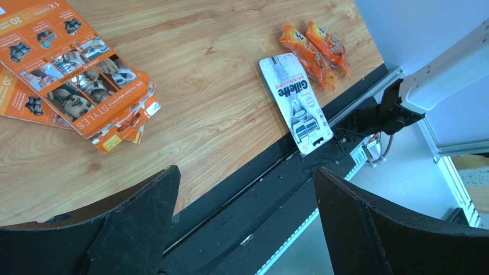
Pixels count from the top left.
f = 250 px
Question: If you subtract the horizontal image position of the Gillette card at pixel [282, 70] from that of the orange multi-pack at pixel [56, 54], measured from the left edge, is the result positive?
Answer: No

Question: Suppose a leash fixed at the camera lets a toy go as far as the orange multi-pack at most. Could the toy get to the Gillette card at pixel [282, 70]?
Answer: No

Question: Which direction, right or left, do you sweep the orange multi-pack to get it closer to the gripper, as the camera sees it?
Answer: Right

Question: Flicking between left and right images of a stereo camera here, which would appear to jump less: the Gillette card at pixel [282, 70] or the orange multi-pack?
Answer: The Gillette card

